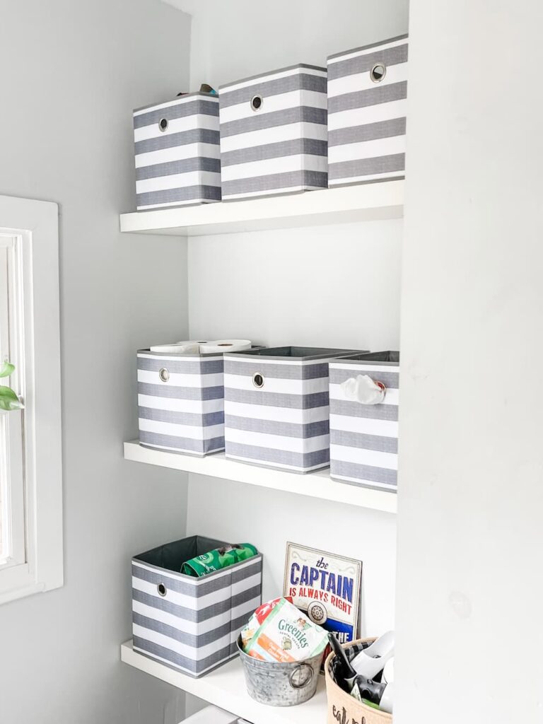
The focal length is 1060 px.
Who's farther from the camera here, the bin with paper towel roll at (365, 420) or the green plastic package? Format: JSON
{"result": "green plastic package"}
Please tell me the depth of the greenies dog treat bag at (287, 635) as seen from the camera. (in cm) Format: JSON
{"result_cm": 245}
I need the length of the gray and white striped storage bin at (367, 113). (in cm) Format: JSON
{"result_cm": 28}
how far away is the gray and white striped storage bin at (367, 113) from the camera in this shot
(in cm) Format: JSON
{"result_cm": 215}
